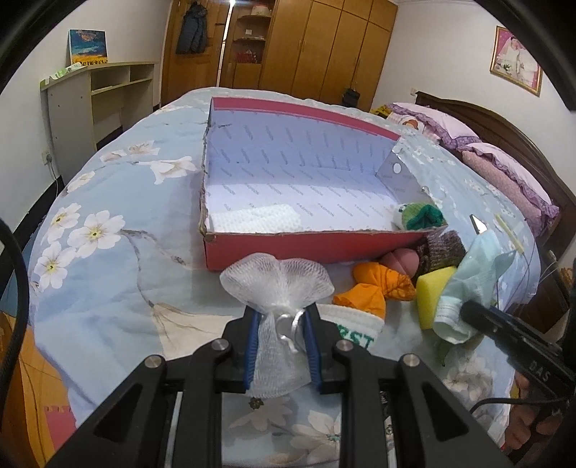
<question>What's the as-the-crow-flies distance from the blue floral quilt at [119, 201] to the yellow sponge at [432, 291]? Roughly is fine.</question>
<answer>0.33 m</answer>
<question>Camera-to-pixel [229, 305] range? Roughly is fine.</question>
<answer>0.16 m</answer>
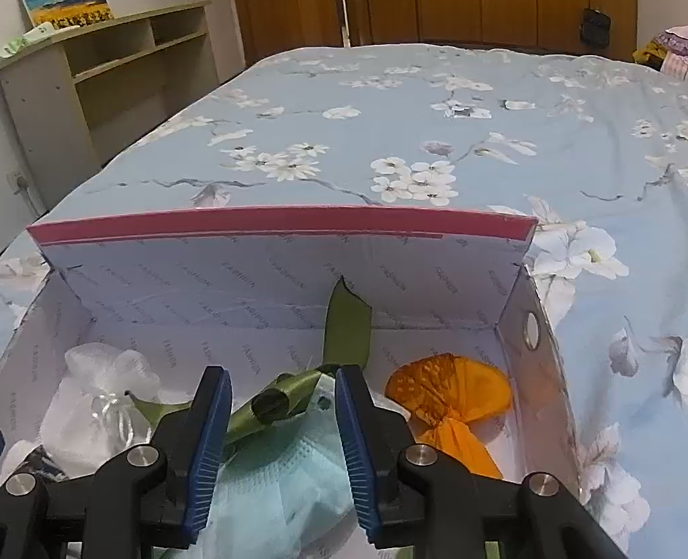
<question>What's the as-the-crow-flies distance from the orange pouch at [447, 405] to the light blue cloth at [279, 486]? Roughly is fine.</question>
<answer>0.08 m</answer>
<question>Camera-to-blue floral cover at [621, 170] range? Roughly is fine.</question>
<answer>0.41 m</answer>
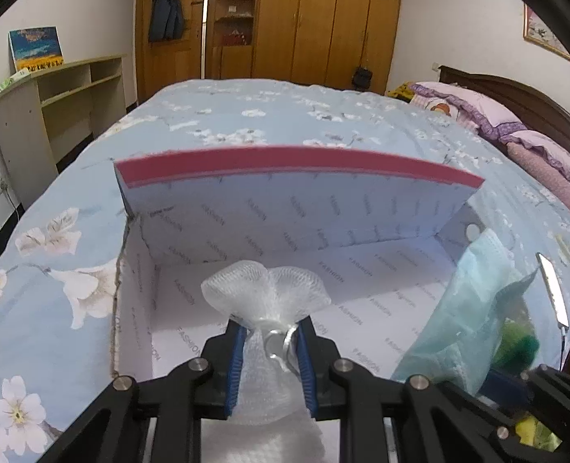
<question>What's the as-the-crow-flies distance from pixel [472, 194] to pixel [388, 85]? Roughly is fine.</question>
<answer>3.17 m</answer>
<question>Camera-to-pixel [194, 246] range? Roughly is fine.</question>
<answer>0.16 m</answer>
